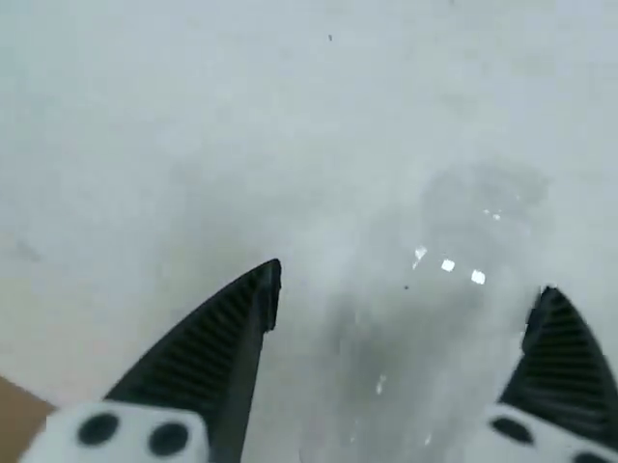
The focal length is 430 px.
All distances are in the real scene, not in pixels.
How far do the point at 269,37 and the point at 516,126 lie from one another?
0.08 metres

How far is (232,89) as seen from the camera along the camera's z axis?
15.2cm

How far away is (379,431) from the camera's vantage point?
16.7 cm

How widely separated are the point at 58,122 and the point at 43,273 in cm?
7.0

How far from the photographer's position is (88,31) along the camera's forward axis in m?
0.17

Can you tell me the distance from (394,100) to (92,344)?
0.559 ft

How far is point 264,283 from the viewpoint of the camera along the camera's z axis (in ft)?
0.40

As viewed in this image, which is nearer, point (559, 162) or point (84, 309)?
point (559, 162)

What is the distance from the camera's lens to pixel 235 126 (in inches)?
6.08

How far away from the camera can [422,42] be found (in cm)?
13.1

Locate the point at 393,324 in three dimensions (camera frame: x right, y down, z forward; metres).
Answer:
(0.027, 0.033, 0.155)

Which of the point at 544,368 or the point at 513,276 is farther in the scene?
the point at 513,276

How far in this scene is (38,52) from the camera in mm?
173

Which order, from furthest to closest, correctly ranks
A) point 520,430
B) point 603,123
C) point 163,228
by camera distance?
1. point 163,228
2. point 603,123
3. point 520,430

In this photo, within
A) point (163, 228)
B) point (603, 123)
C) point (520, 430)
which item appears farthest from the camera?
point (163, 228)

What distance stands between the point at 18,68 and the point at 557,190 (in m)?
0.21

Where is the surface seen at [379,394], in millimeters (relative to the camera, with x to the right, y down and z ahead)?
(22, 61, 163)

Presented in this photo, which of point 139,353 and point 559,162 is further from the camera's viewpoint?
point 139,353

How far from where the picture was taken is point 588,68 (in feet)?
0.40

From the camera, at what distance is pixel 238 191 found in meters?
0.16

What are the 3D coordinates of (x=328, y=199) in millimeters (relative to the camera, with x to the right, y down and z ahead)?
(3, -11, 151)

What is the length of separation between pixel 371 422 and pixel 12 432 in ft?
0.56

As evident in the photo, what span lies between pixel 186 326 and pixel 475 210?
0.09 m
